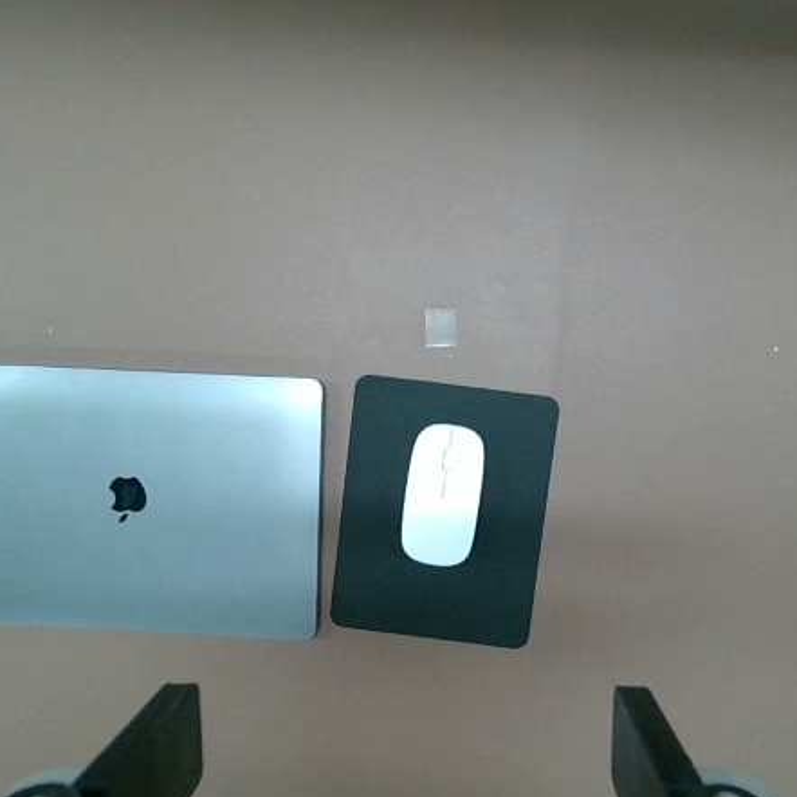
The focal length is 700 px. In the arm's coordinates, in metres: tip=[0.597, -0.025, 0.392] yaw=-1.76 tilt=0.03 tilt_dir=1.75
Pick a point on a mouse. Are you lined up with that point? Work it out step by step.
Mouse: at (444, 471)
Going straight down, the gripper lands at: (456, 466)
Gap right in the image: about -0.009 m
Gap up in the image: about -0.004 m
Image right, in the arm's axes = (cos(yaw), sin(yaw)) = (cos(-1.76), sin(-1.76)) = (-0.188, -0.982)
Image up, in the arm's axes = (-sin(yaw), cos(yaw)) = (0.982, -0.188)
Move = gap right * image right + gap up * image up = -0.009 * (-0.188, -0.982) + (-0.004) * (0.982, -0.188) = (-0.002, 0.010) m
New position = tip + move = (0.597, -0.025) + (-0.002, 0.010) = (0.595, -0.015) m
Length of the move = sqrt((-0.002)^2 + 0.010^2) = 0.010 m
Lined up (within 0.02 m)? 0.010 < 0.02, so yes
